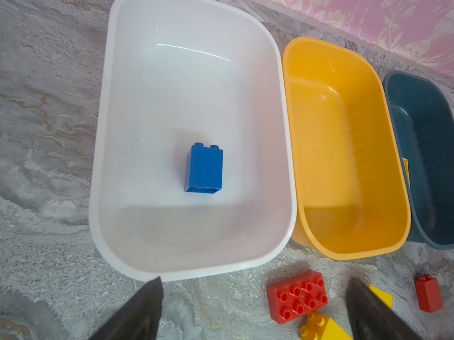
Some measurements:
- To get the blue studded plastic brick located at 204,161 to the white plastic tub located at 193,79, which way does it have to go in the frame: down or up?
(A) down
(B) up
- (B) up
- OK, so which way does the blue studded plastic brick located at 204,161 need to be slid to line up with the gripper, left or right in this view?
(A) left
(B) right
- (B) right
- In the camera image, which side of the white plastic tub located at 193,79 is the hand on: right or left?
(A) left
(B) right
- (B) right
